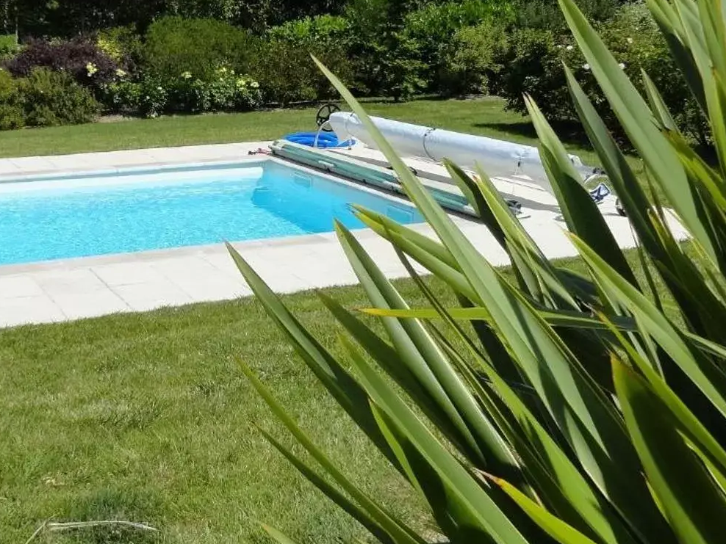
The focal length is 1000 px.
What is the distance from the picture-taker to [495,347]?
167 cm

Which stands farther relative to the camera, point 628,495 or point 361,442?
point 361,442

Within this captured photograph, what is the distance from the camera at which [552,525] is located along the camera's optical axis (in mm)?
894

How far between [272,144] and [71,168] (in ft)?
10.0

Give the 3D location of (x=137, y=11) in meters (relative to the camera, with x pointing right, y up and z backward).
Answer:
(-5.18, 6.05, -22.43)

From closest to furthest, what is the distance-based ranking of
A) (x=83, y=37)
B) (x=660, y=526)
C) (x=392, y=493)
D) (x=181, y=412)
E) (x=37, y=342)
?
1. (x=660, y=526)
2. (x=392, y=493)
3. (x=181, y=412)
4. (x=37, y=342)
5. (x=83, y=37)

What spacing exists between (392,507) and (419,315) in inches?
108

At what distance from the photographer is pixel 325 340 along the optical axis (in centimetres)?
580

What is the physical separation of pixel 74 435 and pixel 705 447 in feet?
12.7

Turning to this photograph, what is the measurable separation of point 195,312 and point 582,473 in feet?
17.7

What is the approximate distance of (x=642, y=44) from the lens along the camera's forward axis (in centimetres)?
1257

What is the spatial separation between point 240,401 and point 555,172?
11.3ft

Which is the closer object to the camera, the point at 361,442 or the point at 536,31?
the point at 361,442

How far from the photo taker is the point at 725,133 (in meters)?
1.16

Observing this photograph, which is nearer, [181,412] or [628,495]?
[628,495]

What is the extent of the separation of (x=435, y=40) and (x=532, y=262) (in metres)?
19.3

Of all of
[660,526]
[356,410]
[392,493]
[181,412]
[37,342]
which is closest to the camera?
[660,526]

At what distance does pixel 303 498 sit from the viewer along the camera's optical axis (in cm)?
394

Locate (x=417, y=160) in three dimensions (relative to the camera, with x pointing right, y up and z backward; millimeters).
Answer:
(658, 1413, -12778)

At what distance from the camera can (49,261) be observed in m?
7.94

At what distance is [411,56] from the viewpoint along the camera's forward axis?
66.6 feet

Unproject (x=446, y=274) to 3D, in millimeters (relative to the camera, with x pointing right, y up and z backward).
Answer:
(117, -2, -1474)

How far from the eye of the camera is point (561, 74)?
1432cm
